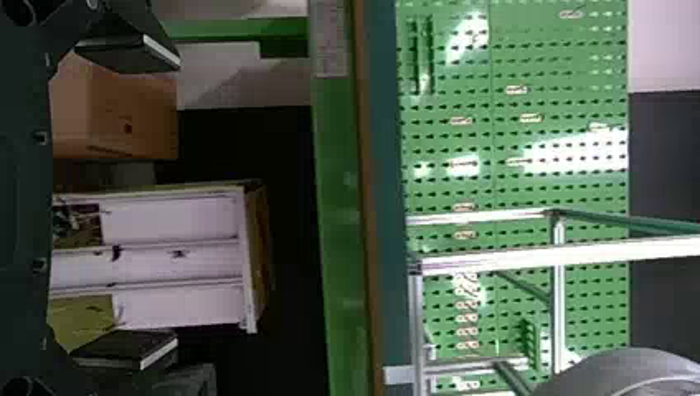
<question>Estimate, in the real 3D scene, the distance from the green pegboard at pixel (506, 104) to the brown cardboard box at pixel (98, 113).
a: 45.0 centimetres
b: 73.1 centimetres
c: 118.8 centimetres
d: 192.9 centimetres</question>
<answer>c: 118.8 centimetres</answer>
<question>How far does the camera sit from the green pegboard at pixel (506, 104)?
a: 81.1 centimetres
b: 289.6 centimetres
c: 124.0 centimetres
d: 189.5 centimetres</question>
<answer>c: 124.0 centimetres</answer>
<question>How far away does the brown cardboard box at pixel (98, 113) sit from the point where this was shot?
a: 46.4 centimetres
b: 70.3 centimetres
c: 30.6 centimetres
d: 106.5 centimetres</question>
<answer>b: 70.3 centimetres</answer>
